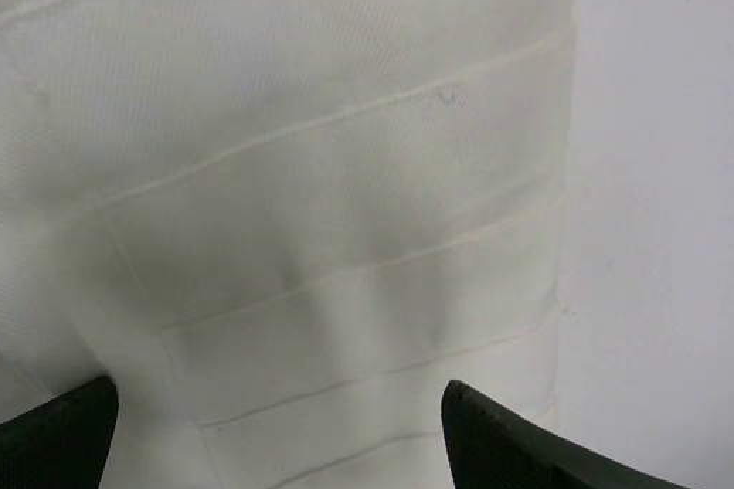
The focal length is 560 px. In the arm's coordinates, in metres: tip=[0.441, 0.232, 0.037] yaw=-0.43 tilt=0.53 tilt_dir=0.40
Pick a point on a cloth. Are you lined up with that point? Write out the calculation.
Cloth: at (262, 203)
Spot straight below the gripper: (256, 356)
Error right in the image ≈ 0.004 m
Error up in the image ≈ 0.045 m
Image right, in the arm's axes = (cos(yaw), sin(yaw)) = (cos(-0.43), sin(-0.43)) = (0.909, -0.417)
Image up, in the arm's axes = (-sin(yaw), cos(yaw)) = (0.417, 0.909)
Move = error right · image right + error up · image up = 0.004 · (0.909, -0.417) + 0.045 · (0.417, 0.909) = (0.022, 0.039) m
Goal = tip + move = (0.441, 0.232) + (0.022, 0.039) = (0.463, 0.271) m
Length of the move = √(0.022² + 0.039²) = 0.045 m
Lined up (within 0.02 m)? 0.045 ≥ 0.02, so no
